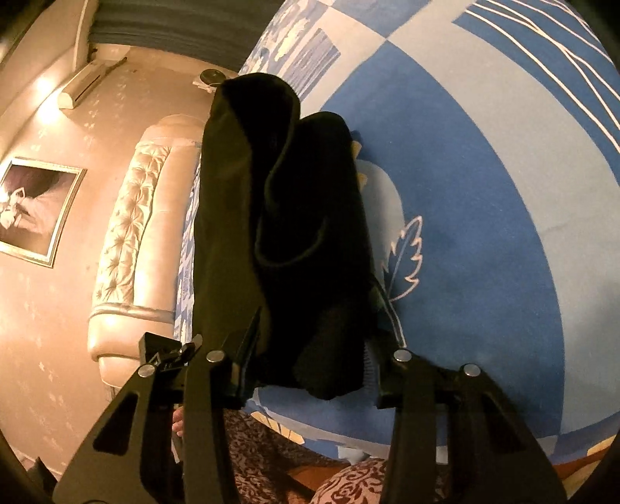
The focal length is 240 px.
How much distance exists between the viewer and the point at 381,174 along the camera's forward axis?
0.116 meters

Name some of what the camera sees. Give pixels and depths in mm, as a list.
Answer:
- padded headboard (131, 240): 1137 mm
- pants (279, 201): 102 mm

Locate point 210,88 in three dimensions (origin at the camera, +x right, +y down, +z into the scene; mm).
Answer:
(-1114, -1813, 2029)

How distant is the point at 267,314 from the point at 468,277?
0.273 ft

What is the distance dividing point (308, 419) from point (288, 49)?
21.41 inches

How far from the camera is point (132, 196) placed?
48.95 inches

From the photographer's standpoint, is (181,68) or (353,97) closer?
(353,97)

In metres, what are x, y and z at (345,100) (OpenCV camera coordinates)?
(0.026, -0.114, 0.153)

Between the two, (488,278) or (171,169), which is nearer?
(488,278)

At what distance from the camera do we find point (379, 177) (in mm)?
117

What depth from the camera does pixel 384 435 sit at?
3.23 inches

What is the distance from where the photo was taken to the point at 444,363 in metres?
0.072

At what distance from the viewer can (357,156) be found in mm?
134

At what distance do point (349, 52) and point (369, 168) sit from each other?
13.8 cm

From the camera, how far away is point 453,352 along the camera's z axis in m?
0.070

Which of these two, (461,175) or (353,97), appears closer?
(461,175)

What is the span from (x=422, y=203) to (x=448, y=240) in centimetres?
2.1

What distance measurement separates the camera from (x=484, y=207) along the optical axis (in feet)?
0.225
